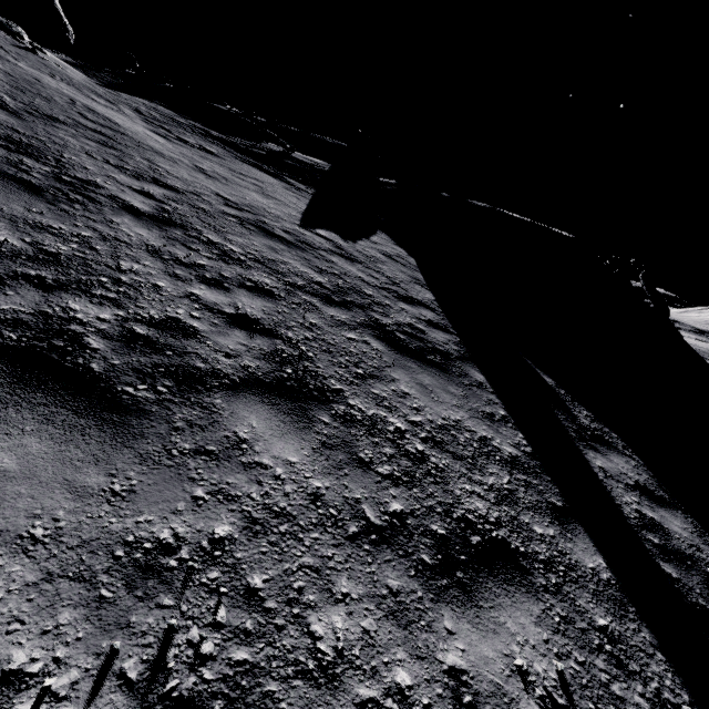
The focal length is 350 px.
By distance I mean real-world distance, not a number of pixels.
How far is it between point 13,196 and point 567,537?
285 inches

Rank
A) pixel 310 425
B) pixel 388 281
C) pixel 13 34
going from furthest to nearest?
pixel 13 34 → pixel 388 281 → pixel 310 425

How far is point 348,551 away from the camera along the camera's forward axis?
91.0 inches

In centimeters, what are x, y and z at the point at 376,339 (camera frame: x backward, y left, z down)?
(-530, -32, -22)

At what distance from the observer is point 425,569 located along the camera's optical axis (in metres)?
2.44

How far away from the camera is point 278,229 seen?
8.08 m

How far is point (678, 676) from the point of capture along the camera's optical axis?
261 centimetres

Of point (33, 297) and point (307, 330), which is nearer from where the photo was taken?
point (33, 297)

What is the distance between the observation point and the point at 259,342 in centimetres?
391

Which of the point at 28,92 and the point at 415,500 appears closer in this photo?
the point at 415,500

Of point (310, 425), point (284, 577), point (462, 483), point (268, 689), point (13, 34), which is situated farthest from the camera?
point (13, 34)

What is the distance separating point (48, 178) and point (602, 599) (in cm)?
827

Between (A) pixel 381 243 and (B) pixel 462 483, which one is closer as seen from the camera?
(B) pixel 462 483

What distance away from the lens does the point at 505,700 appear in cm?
198

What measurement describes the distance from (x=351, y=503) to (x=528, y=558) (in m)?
1.61

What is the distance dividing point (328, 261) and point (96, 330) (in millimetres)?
5218

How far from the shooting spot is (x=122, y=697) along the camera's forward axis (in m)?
1.40

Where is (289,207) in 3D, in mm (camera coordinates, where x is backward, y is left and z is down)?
(-10711, 1958, -4435)

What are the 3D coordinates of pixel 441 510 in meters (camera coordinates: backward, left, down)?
(-2.97, -0.73, 1.30)

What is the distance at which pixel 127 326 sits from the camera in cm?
323

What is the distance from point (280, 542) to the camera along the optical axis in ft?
7.12

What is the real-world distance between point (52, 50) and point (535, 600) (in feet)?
98.1

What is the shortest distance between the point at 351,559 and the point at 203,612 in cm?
90
